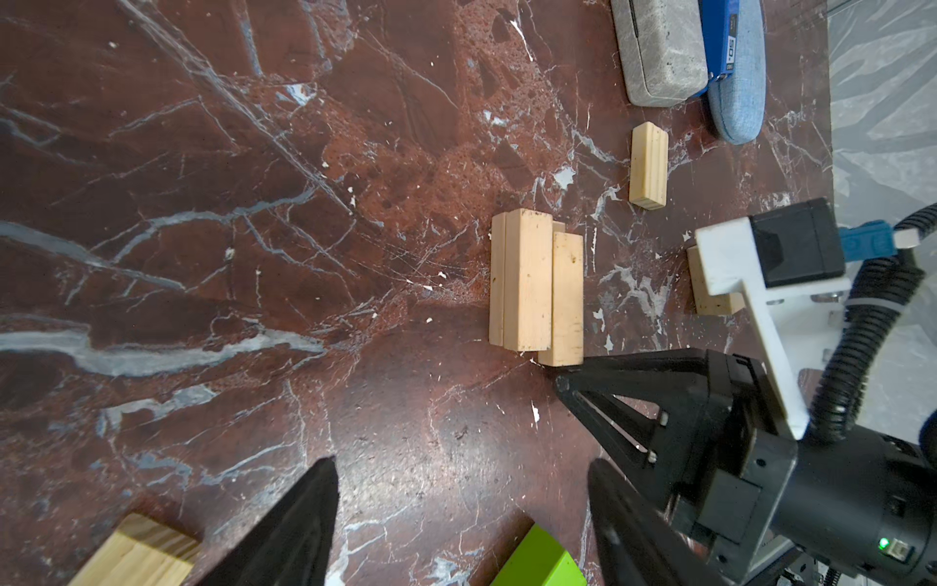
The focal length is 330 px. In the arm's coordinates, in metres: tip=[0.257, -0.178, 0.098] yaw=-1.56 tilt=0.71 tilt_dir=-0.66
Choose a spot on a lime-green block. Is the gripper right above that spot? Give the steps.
Lime-green block: at (537, 563)
Where the gripper would land: (381, 407)
Error right in the image ~ 0.090 m
Error up in the image ~ -0.092 m
Image right, in the arm's axes = (cos(yaw), sin(yaw)) = (cos(-1.56), sin(-1.56)) = (0.011, -1.000)
Image up, in the arm's axes = (-sin(yaw), cos(yaw)) = (1.000, 0.011)
Move = error right * image right + error up * image up = 0.090 * (0.011, -1.000) + (-0.092) * (1.000, 0.011) = (-0.091, -0.091) m
Target = tip + move = (0.257, -0.178) + (-0.091, -0.091) = (0.166, -0.269) m
Length of the move = sqrt((-0.091)**2 + (-0.091)**2) = 0.129 m
Lined up (within 0.02 m)? 0.129 >= 0.02, so no
